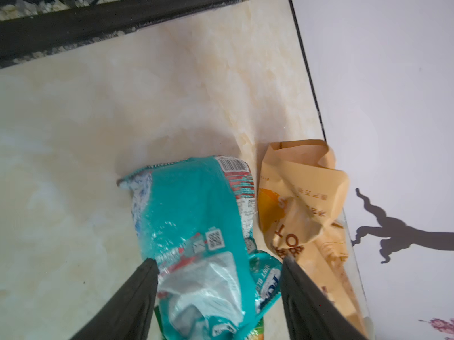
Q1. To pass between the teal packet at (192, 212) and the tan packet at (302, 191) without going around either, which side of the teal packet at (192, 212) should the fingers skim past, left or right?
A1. Right

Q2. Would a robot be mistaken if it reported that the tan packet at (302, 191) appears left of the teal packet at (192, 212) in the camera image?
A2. Yes

